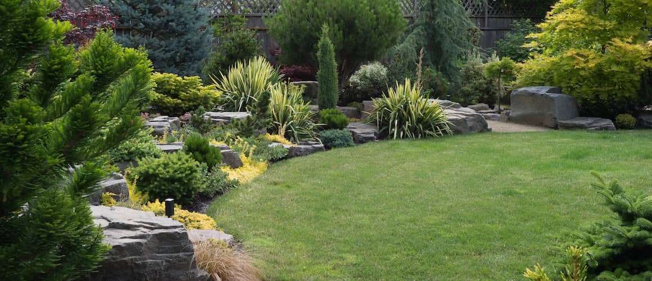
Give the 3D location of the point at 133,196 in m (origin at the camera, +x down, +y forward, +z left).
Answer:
(0.57, 5.75, 1.98)

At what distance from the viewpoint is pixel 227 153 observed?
7.52 m

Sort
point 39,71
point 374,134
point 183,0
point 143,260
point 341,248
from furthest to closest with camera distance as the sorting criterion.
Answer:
1. point 183,0
2. point 374,134
3. point 341,248
4. point 143,260
5. point 39,71

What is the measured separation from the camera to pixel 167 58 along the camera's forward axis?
524 inches

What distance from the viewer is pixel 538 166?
7801 millimetres

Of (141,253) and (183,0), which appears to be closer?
(141,253)

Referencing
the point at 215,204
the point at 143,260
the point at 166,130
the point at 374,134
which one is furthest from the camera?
the point at 374,134

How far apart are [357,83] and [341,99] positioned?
57 cm

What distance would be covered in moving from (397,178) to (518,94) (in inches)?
253

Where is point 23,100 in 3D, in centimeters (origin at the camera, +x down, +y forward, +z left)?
(-13, 186, 101)

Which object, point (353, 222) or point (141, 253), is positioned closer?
point (141, 253)

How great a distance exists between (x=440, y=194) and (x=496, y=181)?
977mm

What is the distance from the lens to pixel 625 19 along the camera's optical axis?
11.9 meters

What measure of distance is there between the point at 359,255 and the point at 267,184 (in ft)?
8.69

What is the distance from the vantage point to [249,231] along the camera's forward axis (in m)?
5.12

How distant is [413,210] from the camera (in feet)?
19.1

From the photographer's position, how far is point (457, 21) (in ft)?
51.1

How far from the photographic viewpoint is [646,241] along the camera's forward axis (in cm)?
285

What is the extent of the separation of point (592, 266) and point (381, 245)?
207 centimetres

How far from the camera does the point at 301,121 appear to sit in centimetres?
1006

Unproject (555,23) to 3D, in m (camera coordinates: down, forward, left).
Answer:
(-2.55, 12.23, -5.02)

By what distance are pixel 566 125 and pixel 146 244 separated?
1020 centimetres

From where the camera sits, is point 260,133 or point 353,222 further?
point 260,133
